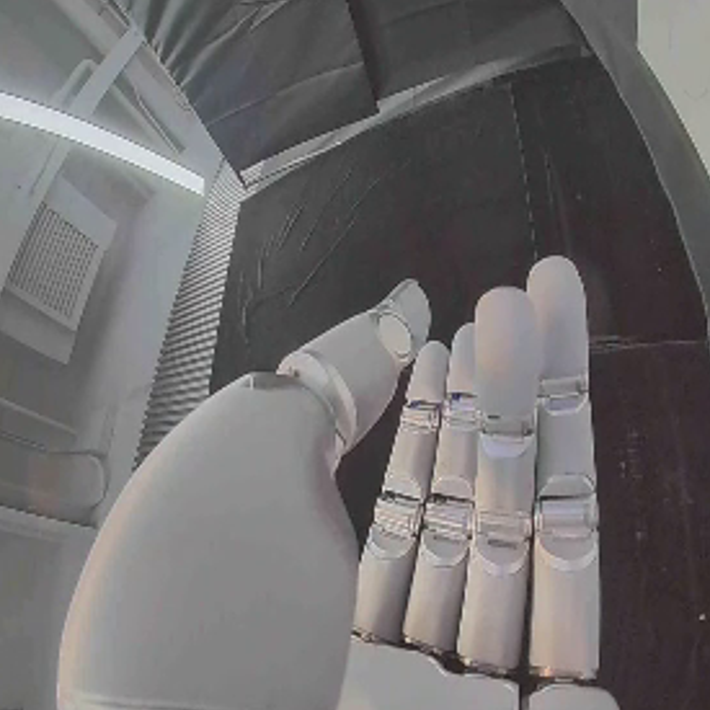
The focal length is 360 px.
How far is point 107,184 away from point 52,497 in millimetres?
1607

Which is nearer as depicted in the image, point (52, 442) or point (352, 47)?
point (352, 47)

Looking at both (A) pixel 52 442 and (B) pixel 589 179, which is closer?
(B) pixel 589 179

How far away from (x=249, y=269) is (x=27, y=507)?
1448 millimetres

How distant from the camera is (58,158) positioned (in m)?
1.352

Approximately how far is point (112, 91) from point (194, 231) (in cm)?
137.5

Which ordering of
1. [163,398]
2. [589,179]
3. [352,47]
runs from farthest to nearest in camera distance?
[163,398]
[352,47]
[589,179]

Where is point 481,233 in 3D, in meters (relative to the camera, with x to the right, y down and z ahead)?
(0.312, -0.248, 0.841)

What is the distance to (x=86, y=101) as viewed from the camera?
4.973 ft

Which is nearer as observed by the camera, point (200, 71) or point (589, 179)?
point (589, 179)

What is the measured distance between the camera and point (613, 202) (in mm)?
701

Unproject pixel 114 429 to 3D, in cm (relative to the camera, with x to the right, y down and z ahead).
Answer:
(-112.5, 24.1, 139.2)

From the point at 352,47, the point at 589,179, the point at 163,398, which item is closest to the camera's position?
the point at 589,179

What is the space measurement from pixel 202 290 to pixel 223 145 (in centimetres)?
50.7

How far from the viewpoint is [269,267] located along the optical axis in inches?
47.92

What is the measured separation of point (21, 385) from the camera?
4.299ft

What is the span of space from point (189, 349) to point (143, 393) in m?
0.324

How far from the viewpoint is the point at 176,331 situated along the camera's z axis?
4.676ft

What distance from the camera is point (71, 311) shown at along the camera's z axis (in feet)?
5.263

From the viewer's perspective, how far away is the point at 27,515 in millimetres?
1115

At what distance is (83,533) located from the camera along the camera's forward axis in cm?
120.2

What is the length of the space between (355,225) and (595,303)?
687mm

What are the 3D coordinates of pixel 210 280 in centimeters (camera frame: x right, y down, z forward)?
(-60.8, -27.1, 142.2)
